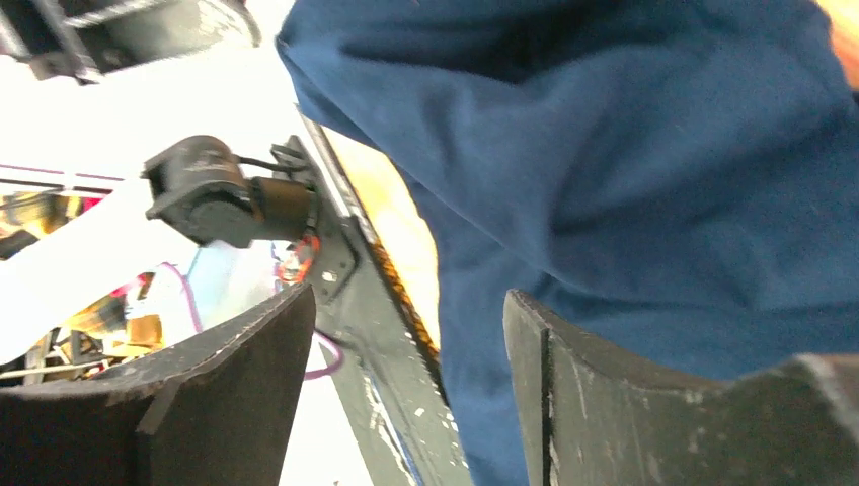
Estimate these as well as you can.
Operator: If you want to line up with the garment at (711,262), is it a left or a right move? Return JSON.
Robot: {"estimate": "right"}
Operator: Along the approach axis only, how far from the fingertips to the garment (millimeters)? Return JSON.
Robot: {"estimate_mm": 38}
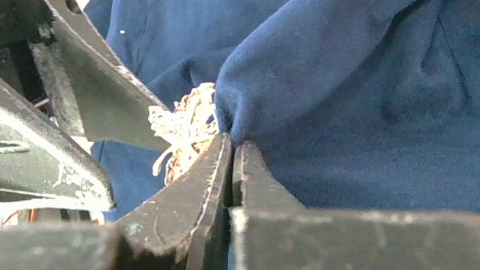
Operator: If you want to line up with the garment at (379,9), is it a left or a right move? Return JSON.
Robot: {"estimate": "right"}
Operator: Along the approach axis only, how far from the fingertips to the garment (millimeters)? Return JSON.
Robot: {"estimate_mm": 45}
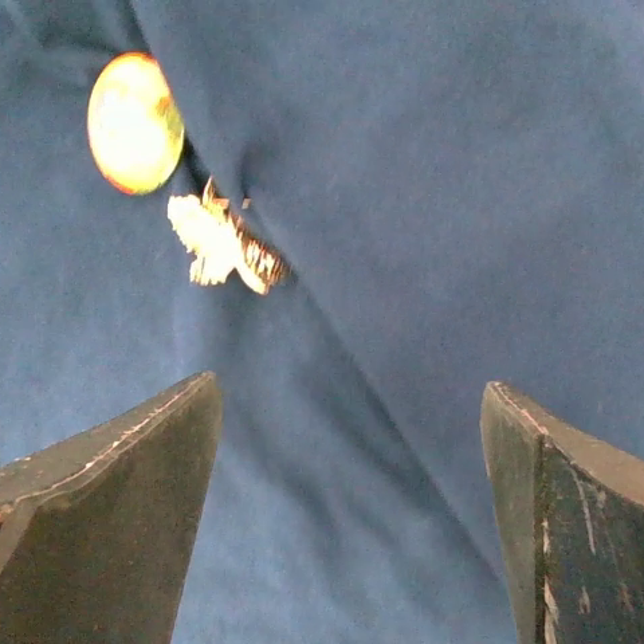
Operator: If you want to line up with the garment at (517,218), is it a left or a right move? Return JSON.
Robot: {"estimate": "right"}
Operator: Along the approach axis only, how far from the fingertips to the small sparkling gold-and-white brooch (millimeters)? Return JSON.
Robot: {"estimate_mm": 47}
